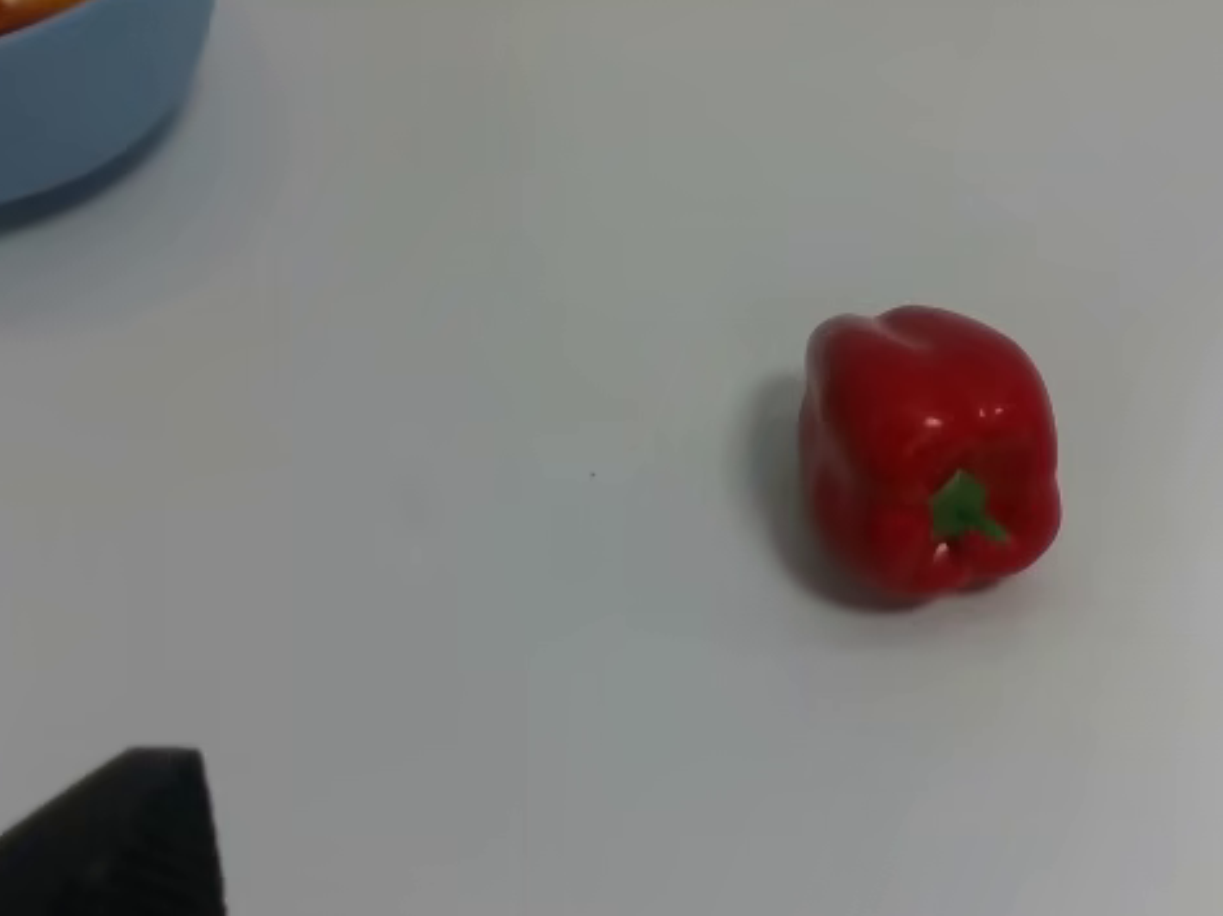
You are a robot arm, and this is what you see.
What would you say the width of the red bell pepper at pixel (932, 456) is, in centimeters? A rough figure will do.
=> It measures about 7 cm.
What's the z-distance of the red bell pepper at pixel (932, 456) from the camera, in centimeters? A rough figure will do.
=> It's roughly 42 cm from the lens.
